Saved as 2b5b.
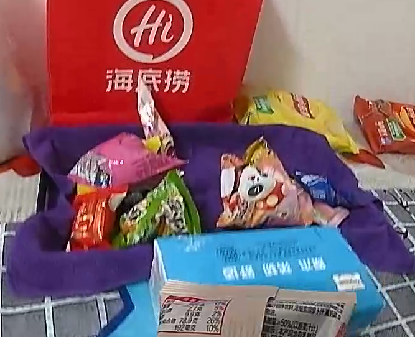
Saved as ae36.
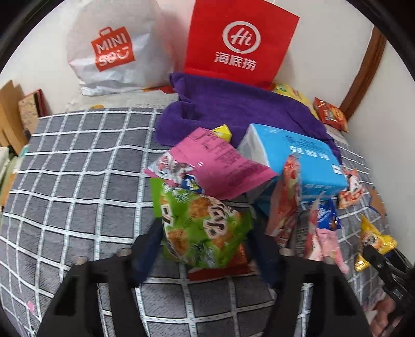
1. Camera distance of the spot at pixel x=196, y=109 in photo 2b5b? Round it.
About 46 cm
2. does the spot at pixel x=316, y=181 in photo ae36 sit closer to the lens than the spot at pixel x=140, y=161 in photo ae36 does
Yes
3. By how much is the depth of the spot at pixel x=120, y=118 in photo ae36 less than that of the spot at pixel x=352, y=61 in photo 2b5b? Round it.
40 cm
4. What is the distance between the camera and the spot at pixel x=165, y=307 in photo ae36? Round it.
About 10 cm
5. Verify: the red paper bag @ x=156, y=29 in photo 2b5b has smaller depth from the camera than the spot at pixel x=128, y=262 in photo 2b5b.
No
